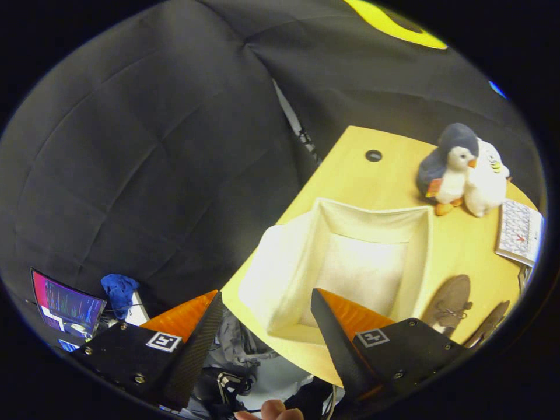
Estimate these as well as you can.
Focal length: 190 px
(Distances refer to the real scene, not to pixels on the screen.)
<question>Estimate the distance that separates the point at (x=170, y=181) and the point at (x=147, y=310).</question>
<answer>64.6 cm</answer>
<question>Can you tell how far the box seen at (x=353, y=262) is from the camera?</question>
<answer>37.1 cm</answer>
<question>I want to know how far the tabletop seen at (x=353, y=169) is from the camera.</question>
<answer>52.7 cm</answer>
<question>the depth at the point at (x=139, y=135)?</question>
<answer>45.8 cm</answer>
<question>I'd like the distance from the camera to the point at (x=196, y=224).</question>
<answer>75.5 cm</answer>
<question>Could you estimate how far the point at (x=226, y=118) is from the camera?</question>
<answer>64.0 cm</answer>
